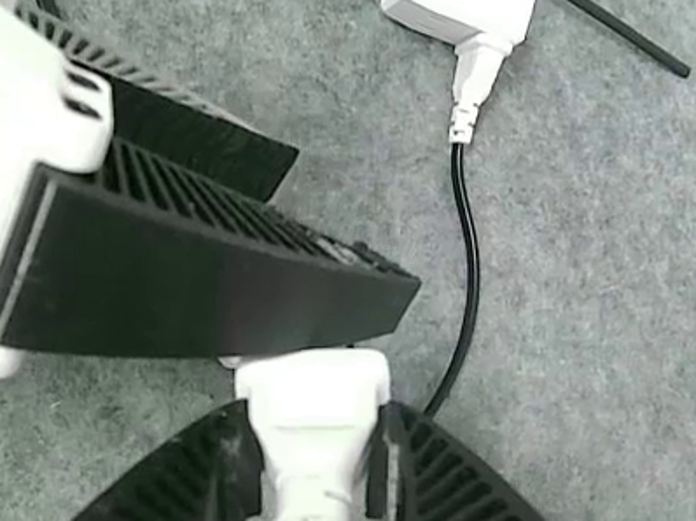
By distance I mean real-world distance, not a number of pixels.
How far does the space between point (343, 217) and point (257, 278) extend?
167mm

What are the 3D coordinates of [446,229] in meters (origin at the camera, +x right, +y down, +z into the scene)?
(0.036, -0.011, 0.290)

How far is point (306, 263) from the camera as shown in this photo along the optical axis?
11.8cm

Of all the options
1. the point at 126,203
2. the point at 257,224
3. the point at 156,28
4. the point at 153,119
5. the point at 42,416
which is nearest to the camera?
the point at 126,203

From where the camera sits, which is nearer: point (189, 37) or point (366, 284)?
point (366, 284)

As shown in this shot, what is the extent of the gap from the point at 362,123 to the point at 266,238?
0.176m

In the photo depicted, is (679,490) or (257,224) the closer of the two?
(257,224)

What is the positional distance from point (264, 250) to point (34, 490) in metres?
0.162

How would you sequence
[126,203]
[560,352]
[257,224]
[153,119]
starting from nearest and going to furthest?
[126,203]
[257,224]
[153,119]
[560,352]

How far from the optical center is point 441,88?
300mm

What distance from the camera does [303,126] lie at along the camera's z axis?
280 mm

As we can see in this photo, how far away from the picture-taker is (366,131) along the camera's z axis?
286 millimetres

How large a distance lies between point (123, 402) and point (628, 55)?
24.3 cm

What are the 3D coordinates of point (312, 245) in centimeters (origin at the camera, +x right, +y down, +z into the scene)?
(-0.6, -0.2, 12.8)

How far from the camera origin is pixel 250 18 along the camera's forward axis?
281mm

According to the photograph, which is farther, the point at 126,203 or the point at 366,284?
the point at 366,284

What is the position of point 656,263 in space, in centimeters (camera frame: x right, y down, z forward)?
(12.5, 0.1, 31.7)

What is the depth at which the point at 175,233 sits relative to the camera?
100 mm

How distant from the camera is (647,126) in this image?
1.074 feet

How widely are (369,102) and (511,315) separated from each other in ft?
0.310

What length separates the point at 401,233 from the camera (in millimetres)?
284

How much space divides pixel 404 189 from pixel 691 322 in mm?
134

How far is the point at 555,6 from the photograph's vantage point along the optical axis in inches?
12.71
